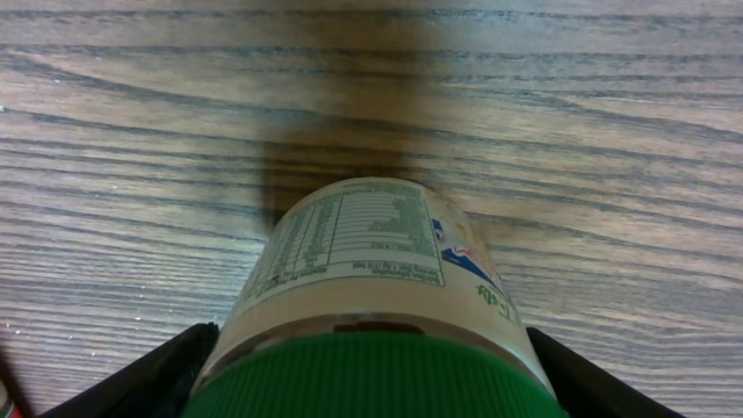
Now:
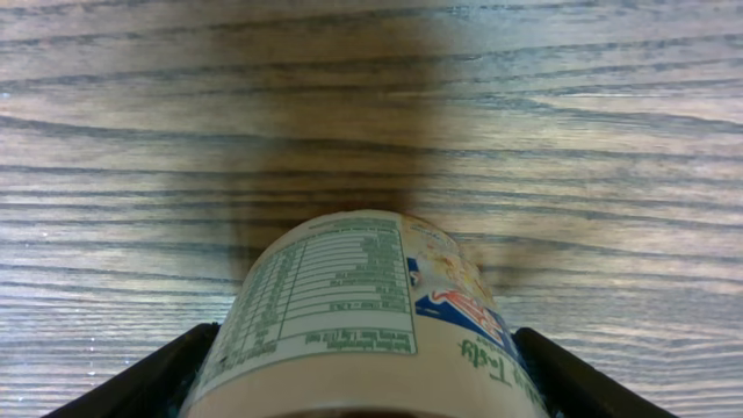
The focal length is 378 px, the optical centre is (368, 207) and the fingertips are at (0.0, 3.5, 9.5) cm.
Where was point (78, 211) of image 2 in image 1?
[147, 169]
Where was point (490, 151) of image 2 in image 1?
[522, 142]
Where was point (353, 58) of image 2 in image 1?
[411, 50]
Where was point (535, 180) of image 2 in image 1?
[559, 172]
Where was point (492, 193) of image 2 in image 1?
[519, 180]
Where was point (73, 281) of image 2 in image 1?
[133, 232]
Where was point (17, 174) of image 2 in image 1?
[98, 131]
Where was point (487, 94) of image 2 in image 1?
[525, 91]
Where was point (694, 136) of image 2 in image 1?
[704, 143]
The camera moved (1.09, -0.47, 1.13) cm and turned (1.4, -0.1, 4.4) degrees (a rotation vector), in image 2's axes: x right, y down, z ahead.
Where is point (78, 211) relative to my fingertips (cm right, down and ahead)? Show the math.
Match in image 1: (147, 169)
Lens distortion: small
Without the rotation = (147, 169) rotated by (-1.4, 0.1, -4.4) degrees = (146, 195)
Disparity in x = 146 − 78 = 68 px
Pixels from centre = 146 − 368 = -222 px
Depth = (focal length × move right − pixels from centre × move ahead) / disparity = (378 × 1.09 − (-222) × 1.13) / 68 = (412.02 − (-250.86)) / 68 = 662.88 / 68 = 9.7 cm
Right of the camera = (x − centre x) × depth / focal length = (78 − 368) × 9.7 / 378 = -7.4 cm
Down from the camera = (y − centre y) × depth / focal length = (211 − 207) × 9.7 / 378 = 0.1 cm
Offset = (right, down, depth) − fingertips = (-7.4, 0.1, 9.7) − (0.0, 3.5, 9.5) = (-7.4, -3.4, 0.2) cm
Between the fingers? no
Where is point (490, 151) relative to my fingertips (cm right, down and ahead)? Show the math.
Match in image 1: (522, 142)
Lens distortion: small
Without the rotation = (522, 142) rotated by (-1.4, 0.1, -4.4) degrees = (517, 140)
Disparity in x = 517 − 490 = 27 px
Pixels from centre = 517 − 368 = 149 px
Depth = (focal length × move right − pixels from centre × move ahead) / disparity = (378 × 1.09 − 149 × 1.13) / 27 = (412.02 − 168.37) / 27 = 243.65 / 27 = 9.0 cm
Right of the camera = (x − centre x) × depth / focal length = (490 − 368) × 9.0 / 378 = 2.9 cm
Down from the camera = (y − centre y) × depth / focal length = (151 − 207) × 9.0 / 378 = -1.3 cm
Offset = (right, down, depth) − fingertips = (2.9, -1.3, 9.0) − (0.0, 3.5, 9.5) = (2.9, -4.8, -0.5) cm
Between the fingers? no
